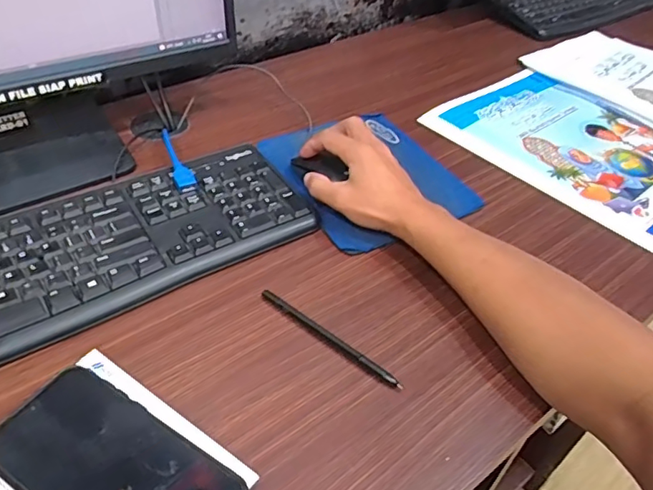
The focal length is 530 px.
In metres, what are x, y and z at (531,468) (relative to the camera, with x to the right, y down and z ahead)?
(0.421, 0.458, 1.072)

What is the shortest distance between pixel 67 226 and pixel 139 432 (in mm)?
221

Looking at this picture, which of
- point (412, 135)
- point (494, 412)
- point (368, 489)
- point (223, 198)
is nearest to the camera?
point (368, 489)

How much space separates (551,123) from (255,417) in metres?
0.549

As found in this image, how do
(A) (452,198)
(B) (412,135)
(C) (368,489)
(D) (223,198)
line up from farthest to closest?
(B) (412,135) → (A) (452,198) → (D) (223,198) → (C) (368,489)

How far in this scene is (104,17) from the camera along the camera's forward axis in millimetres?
530

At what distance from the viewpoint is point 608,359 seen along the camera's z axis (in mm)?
350

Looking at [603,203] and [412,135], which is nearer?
[603,203]

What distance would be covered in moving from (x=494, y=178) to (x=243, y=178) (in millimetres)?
289

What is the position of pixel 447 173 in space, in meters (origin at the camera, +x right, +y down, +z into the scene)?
(0.137, -0.080, 0.601)

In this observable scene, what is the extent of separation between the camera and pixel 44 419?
34.8 centimetres

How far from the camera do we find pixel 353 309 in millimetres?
448

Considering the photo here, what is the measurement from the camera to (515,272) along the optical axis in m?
0.407

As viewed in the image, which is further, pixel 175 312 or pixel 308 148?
pixel 308 148

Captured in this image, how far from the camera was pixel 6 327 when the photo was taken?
15.56 inches

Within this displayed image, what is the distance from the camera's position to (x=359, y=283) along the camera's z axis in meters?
0.474

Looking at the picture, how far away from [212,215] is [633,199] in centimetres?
46.4

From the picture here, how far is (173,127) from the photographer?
0.650 m

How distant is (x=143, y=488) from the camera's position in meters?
0.318

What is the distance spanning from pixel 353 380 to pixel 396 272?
0.401 ft

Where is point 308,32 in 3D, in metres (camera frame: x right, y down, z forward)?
(-0.027, -0.338, 0.858)

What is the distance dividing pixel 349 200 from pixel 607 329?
23.9 centimetres

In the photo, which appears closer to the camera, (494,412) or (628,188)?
(494,412)
